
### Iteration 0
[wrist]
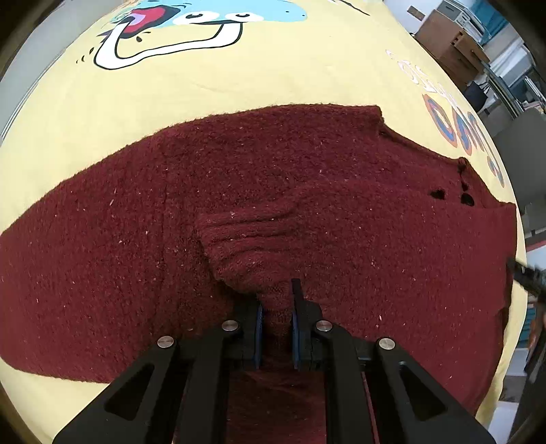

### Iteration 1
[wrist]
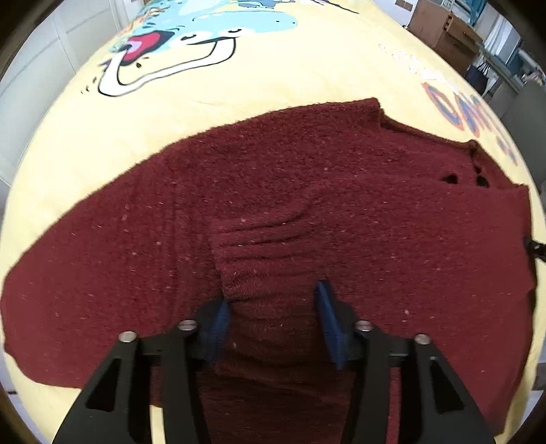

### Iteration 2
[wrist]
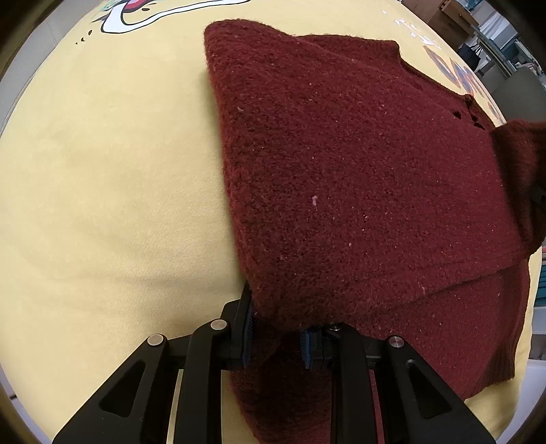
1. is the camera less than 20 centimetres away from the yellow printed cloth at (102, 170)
Yep.
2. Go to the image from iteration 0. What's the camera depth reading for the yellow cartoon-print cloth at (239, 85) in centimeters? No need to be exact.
About 16 centimetres.
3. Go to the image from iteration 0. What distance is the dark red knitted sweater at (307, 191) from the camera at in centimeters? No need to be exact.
About 12 centimetres.
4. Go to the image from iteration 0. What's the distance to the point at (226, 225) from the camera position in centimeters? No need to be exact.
About 11 centimetres.
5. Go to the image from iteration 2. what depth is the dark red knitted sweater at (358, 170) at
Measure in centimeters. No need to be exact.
About 11 centimetres.
